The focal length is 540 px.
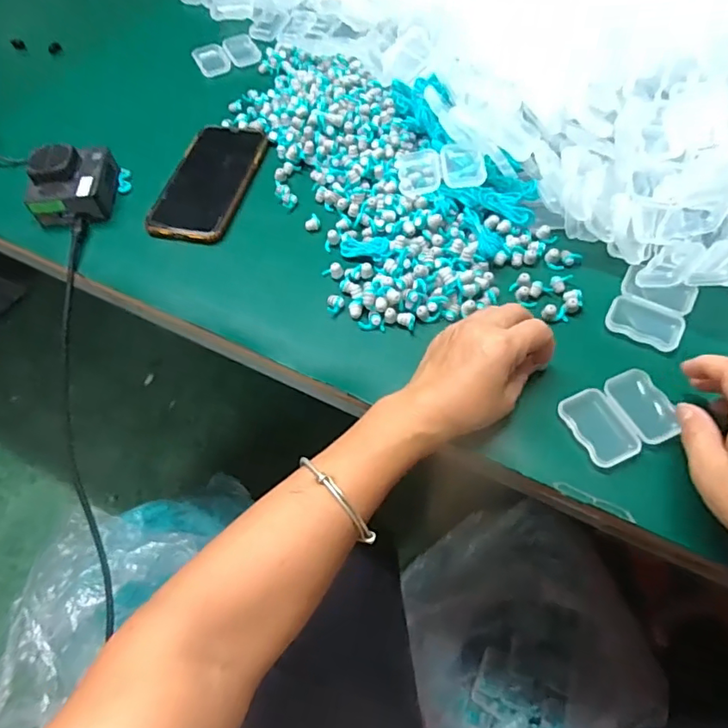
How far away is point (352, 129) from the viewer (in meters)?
0.531

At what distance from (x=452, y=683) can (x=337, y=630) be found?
0.239 meters

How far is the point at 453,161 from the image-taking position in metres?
0.501

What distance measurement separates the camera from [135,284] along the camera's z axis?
0.501 metres

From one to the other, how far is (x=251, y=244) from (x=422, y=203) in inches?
6.39

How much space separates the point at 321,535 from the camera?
0.307 metres

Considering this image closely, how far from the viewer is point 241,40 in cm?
67.8

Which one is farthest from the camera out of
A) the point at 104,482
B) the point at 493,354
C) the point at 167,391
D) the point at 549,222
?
the point at 167,391

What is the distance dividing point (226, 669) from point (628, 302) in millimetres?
393

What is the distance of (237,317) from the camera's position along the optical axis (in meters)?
0.468

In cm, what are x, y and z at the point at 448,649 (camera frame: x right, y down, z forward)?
(10.9, 36.7, 69.6)

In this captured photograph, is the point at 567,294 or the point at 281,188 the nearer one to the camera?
the point at 567,294

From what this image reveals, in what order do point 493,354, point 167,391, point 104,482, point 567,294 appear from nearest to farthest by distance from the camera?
point 493,354 < point 567,294 < point 104,482 < point 167,391

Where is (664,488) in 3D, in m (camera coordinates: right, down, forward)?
(0.205, 0.085, 0.369)

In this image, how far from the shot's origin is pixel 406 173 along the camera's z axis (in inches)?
19.78

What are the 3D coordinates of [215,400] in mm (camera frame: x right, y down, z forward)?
(-339, 84, 1234)

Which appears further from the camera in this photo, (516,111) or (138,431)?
(138,431)

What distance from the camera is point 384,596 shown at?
57.1 centimetres

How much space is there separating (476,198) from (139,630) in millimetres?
405

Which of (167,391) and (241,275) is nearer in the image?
(241,275)

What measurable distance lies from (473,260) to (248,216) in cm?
22.1

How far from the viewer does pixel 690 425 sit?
0.347 m

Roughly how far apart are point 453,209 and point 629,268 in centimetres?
15.8
